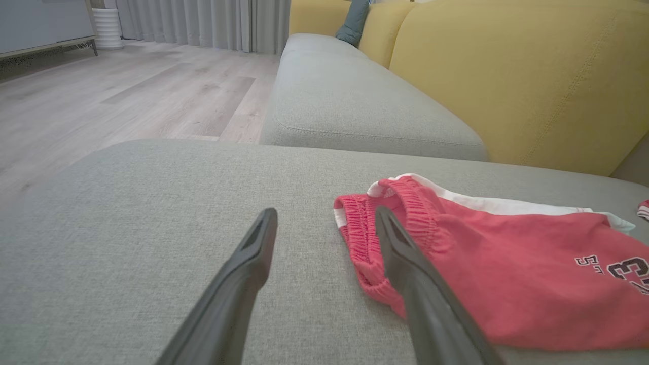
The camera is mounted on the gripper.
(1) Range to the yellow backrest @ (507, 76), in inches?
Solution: 24.2 inches
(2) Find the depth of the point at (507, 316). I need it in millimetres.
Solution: 152 millimetres
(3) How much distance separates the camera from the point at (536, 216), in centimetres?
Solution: 22.7 centimetres
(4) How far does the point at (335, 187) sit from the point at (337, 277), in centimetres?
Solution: 11.9 centimetres
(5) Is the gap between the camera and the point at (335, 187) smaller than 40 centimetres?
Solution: yes
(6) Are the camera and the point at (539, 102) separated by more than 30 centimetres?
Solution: yes
